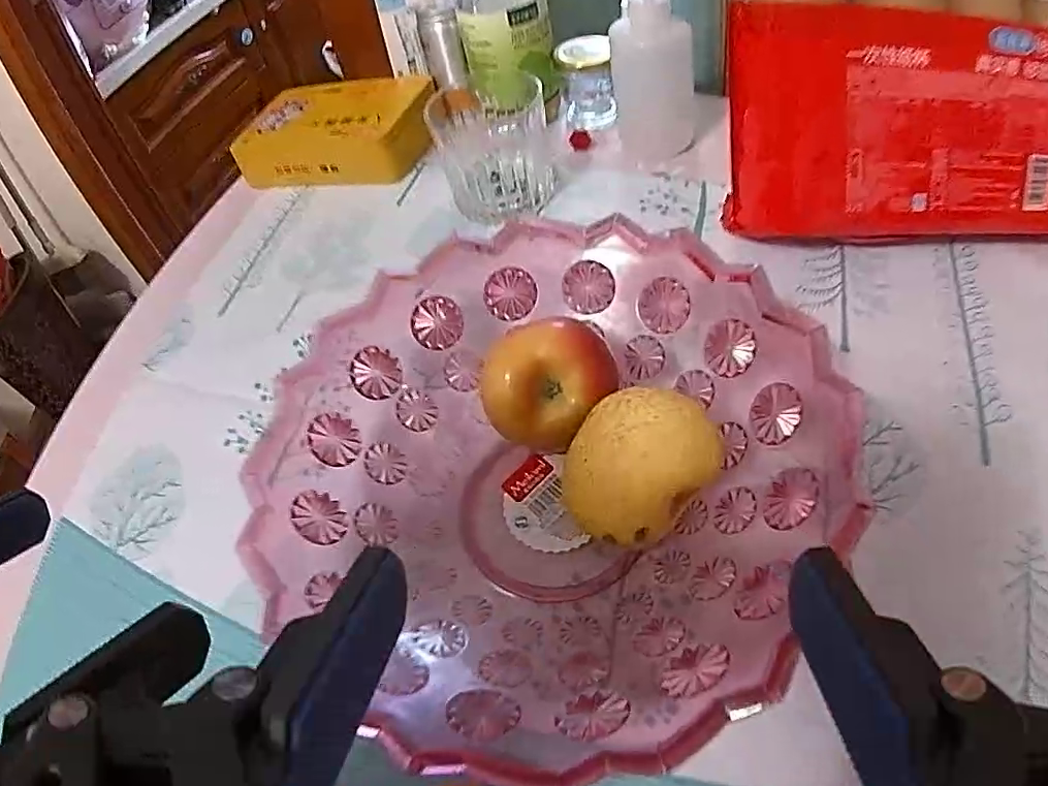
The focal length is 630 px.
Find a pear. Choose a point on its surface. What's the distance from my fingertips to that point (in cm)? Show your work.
Where the fingertips would meet: at (602, 560), depth ≈ 12.9 cm
Pear: at (648, 447), depth ≈ 25.4 cm
Forward = object depth − fingertip depth = 25.4 − 12.9 = 12.5 cm
Right of the fingertips ≈ 2.0 cm
Down from the fingertips ≈ -1.2 cm
Distance = √(forward² + right² + down²) = √(12.5² + 2.0² + (-1.2)²) = 12.7 cm
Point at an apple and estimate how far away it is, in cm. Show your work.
Pixel: (545, 372)
Edge pixels: (498, 433), (589, 326)
Apparent size = √((589 − 498)² + (433 − 326)²) = 140 px
True size ≈ 6.6 cm
Distance from the camera = focal length × true size ÷ apparent size = 630 × 6.6 ÷ 140 = 29.7 cm
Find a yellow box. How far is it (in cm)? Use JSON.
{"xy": [345, 130], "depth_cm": 46.2}
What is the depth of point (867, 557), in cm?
28.4
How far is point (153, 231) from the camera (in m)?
1.030
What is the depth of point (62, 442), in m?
0.374
